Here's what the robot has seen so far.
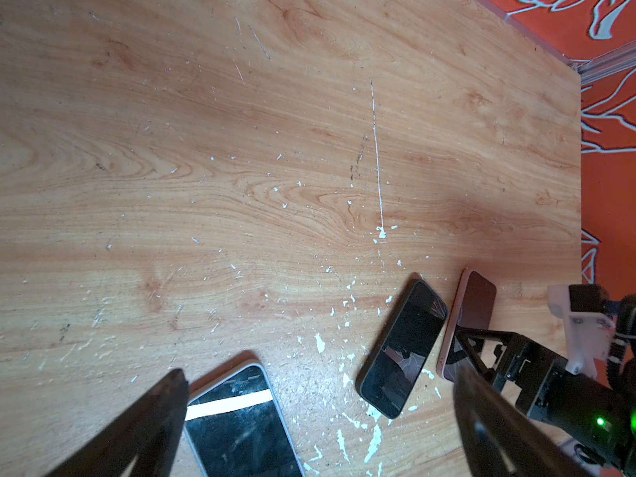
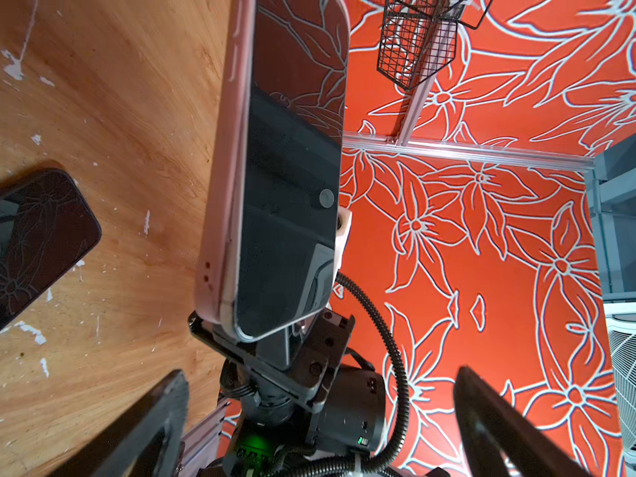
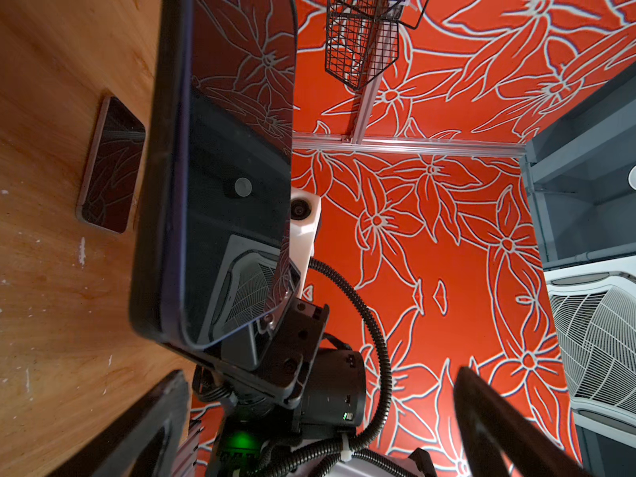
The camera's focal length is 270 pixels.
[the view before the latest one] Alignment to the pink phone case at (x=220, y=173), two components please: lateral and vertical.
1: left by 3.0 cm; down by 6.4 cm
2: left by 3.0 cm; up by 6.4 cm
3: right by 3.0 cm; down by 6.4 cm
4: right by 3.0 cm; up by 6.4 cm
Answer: 2
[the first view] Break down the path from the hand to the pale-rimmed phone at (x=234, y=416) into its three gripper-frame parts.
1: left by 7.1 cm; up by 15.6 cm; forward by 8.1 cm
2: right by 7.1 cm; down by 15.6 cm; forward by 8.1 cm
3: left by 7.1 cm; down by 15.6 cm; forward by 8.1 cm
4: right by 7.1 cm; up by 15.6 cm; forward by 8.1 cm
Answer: 3
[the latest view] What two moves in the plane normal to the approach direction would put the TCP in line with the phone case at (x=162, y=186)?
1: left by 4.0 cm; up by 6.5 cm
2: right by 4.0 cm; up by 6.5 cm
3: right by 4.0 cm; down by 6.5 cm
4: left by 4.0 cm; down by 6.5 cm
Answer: 1
